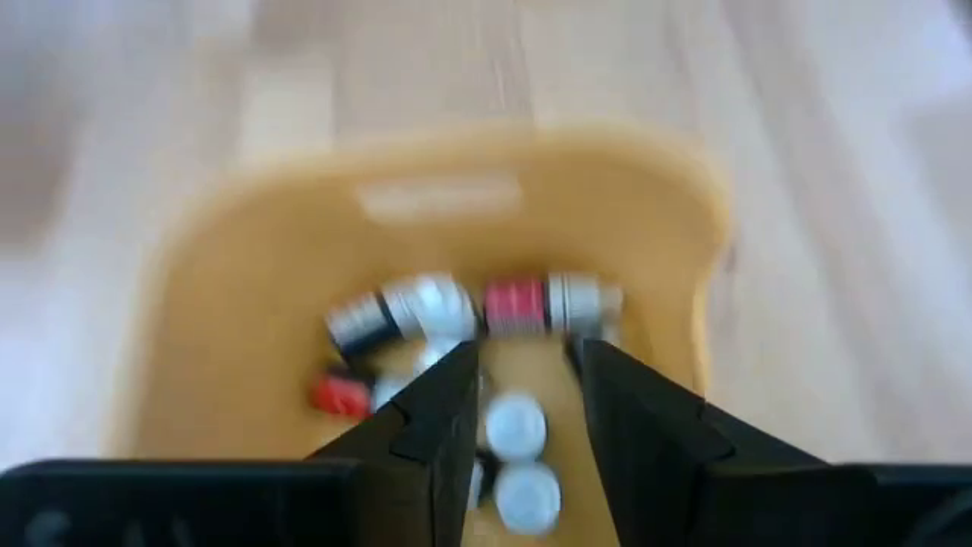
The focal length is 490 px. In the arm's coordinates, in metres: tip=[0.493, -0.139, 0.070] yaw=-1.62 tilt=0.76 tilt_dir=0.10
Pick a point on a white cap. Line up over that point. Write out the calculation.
White cap: pixel (527, 486)
Going straight down, the gripper lands at: (548, 406)
Offset right in the image ~ -0.006 m
Offset up in the image ~ -0.026 m
Image right, in the arm's axes = (cos(yaw), sin(yaw)) = (cos(-1.62), sin(-1.62)) = (-0.049, -0.999)
Image up, in the arm's axes = (-sin(yaw), cos(yaw)) = (0.999, -0.049)
Move = offset right * image right + offset up * image up = -0.006 * (-0.049, -0.999) + (-0.026) * (0.999, -0.049) = (-0.026, 0.007) m
Target = tip + move = (0.493, -0.139) + (-0.026, 0.007) = (0.467, -0.132) m
Distance to move = sqrt((-0.026)**2 + 0.007**2) = 0.027 m
Lined up before moving (within 0.02 m)? 0.027 >= 0.02, so no
